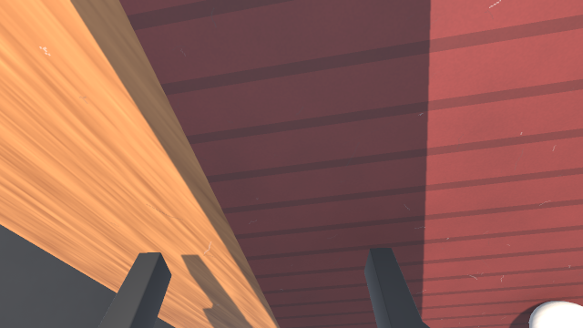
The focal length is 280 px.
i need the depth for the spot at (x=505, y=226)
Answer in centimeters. 13.5 centimeters
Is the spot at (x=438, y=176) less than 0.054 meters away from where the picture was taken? no
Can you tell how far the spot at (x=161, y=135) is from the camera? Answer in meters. 0.105 meters
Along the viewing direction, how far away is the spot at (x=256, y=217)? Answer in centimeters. 13.1 centimeters
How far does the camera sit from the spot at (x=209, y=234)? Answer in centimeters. 14.4 centimeters
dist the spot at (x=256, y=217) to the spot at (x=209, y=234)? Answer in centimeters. 3.1 centimeters
